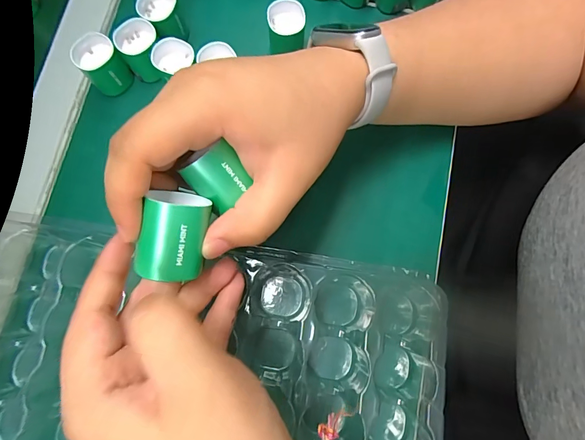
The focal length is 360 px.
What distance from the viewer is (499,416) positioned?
0.990ft

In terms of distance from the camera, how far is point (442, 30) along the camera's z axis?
21.2 cm

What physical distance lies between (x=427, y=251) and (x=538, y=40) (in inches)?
6.00

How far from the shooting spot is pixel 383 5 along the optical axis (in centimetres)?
30.0

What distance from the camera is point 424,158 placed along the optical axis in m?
0.27

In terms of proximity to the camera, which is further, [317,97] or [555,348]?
[555,348]

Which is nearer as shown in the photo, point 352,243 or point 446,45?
point 446,45

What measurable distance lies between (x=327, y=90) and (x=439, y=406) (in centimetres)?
18.9

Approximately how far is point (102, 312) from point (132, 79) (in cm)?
21.1

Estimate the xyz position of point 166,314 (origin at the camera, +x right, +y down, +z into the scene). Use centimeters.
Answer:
(-4.2, 3.1, 12.0)

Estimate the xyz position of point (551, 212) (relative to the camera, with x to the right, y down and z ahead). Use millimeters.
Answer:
(150, -5, 207)

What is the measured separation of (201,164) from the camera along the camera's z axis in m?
0.17

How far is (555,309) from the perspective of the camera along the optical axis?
0.625ft

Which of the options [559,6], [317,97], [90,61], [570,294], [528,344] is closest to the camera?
[317,97]

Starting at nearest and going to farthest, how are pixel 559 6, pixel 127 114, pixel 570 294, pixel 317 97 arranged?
1. pixel 317 97
2. pixel 570 294
3. pixel 559 6
4. pixel 127 114

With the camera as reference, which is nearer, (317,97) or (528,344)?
(317,97)

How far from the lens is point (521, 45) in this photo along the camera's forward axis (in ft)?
0.74

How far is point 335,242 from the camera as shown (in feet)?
0.87

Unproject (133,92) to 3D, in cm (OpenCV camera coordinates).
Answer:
(-13.1, -10.4, 29.4)

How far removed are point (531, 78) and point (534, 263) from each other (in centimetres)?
12.4

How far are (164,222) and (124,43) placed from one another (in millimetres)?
194

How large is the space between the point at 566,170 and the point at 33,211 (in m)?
0.36

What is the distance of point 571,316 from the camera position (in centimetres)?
18.1
